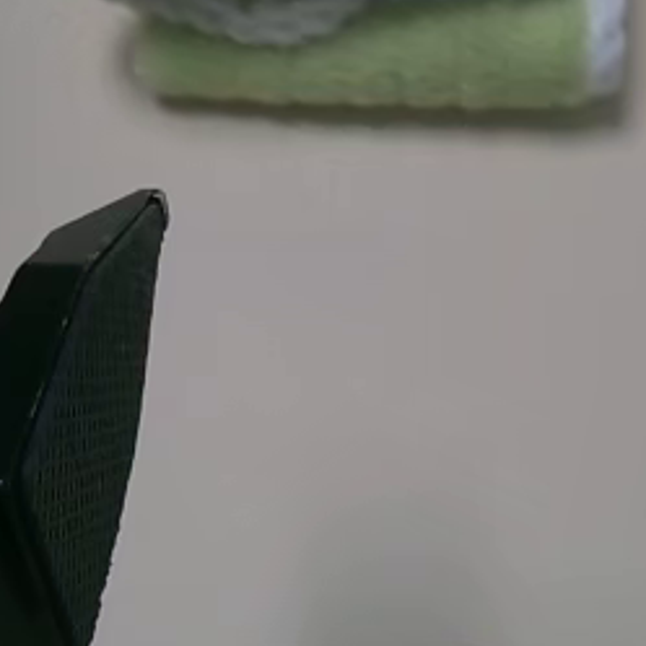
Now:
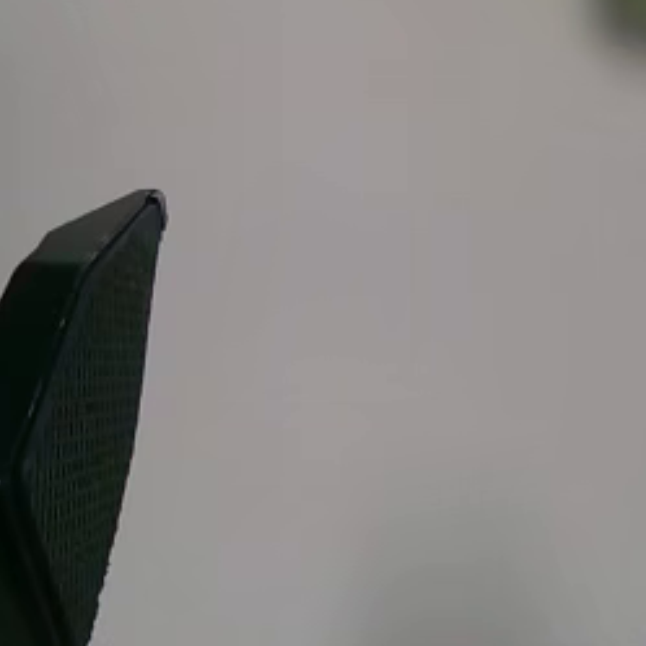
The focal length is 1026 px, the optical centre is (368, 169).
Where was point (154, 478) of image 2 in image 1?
hidden
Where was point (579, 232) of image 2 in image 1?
[454, 149]
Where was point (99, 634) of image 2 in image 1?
out of view
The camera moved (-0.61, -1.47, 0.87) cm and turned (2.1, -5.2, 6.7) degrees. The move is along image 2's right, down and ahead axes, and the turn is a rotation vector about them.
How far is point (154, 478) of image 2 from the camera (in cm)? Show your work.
Match in image 1: hidden, so can't triangulate
Estimated depth ≈ 25.1 cm
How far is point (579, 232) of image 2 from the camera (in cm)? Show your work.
Match in image 1: (454, 149)
Lens distortion: small
With the camera's turn undone = (454, 149) rotated by (-2.1, 5.2, -6.7) degrees = (548, 171)
Parallax in y = 171 − 232 = -61 px
Pixels from centre = 171 − 169 = 2 px
Depth = (focal length × move down − pixels from centre × move ahead) / parallax = (1026 × (-1.47) − 2 × 0.87) / (-61) = (-1508.22 − 1.74) / (-61) = -1509.96 / (-61) = 24.8 cm
